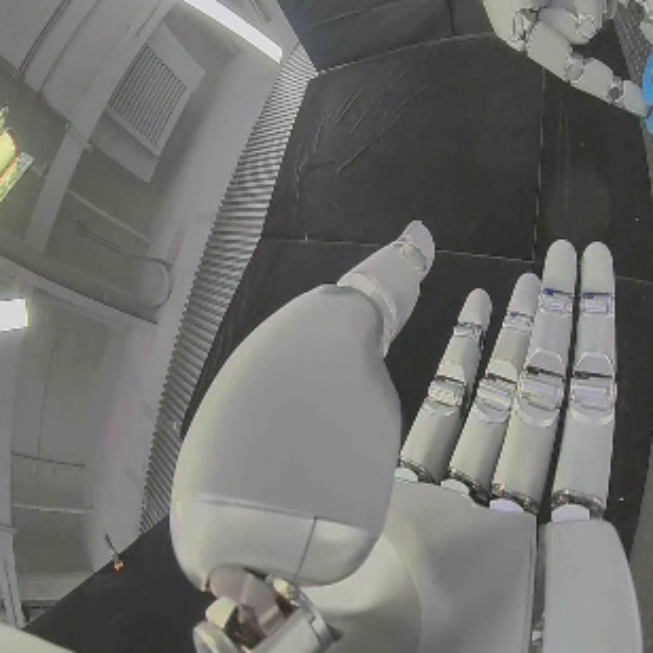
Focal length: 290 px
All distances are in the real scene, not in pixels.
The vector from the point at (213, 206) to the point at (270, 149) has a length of 1.7 ft.
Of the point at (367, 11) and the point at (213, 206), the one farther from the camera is the point at (213, 206).
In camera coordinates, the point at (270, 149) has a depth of 4.7 ft.
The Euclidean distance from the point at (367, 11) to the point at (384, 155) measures 1.9 ft.
